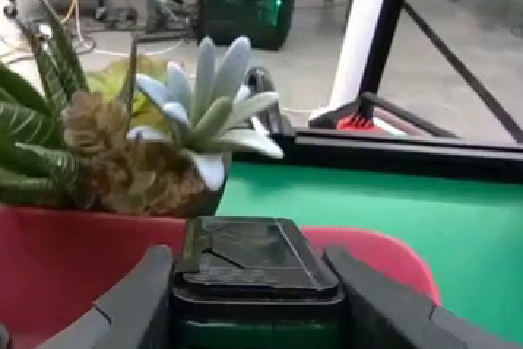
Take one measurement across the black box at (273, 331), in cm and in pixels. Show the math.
True span ≈ 2.9 cm
Endpoints: (173, 331), (342, 331)
Apparent span = 342 - 173 = 169 px
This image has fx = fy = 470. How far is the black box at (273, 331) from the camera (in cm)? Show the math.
Distance from the camera = focal length · true span / apparent span = 470 · 2.9 / 169 = 8.1 cm
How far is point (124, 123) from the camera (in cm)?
16.0
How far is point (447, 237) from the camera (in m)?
0.270
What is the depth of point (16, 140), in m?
0.164
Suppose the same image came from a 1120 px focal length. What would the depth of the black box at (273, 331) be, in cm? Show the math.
Distance from the camera = focal length · true span / apparent span = 1120 · 2.9 / 169 = 19.2 cm
